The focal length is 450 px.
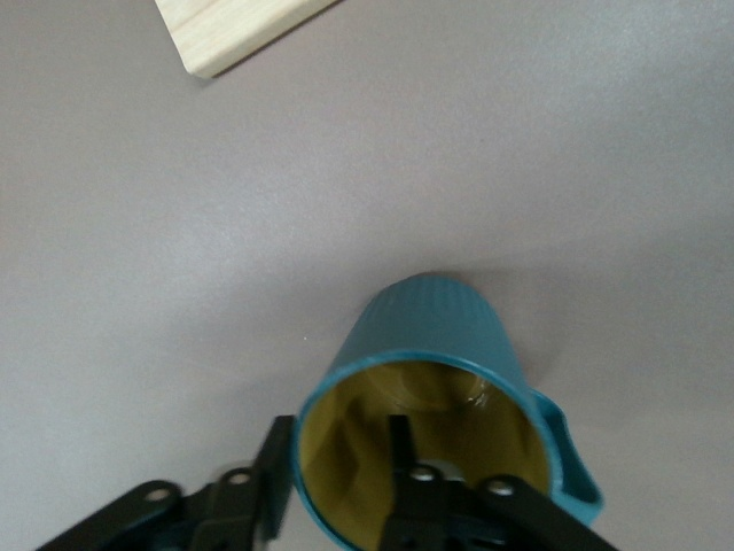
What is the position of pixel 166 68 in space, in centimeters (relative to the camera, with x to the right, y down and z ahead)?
(-10.6, -10.9, 22.9)

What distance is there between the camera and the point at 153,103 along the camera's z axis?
236 mm

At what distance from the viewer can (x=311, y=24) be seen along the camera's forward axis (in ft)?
0.67

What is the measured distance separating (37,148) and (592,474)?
0.36 meters

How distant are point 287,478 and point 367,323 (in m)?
0.06

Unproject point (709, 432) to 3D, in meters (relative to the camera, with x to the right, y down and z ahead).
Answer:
(0.157, 0.071, 0.203)

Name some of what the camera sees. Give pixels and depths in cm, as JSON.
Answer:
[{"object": "teal cup", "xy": [429, 332], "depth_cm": 14.3}]

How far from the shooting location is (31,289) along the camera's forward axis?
291 millimetres

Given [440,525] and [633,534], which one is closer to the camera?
[440,525]

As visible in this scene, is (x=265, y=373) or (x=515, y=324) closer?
(x=515, y=324)

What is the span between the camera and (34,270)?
0.937 feet

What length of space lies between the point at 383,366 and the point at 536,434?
0.309 ft

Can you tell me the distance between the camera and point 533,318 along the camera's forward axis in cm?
21.2

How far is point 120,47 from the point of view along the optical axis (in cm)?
23.3

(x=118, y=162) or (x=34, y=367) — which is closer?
(x=118, y=162)

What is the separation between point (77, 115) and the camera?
0.25m

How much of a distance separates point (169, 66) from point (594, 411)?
27.6cm

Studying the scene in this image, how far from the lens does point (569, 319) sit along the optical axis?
8.18 inches
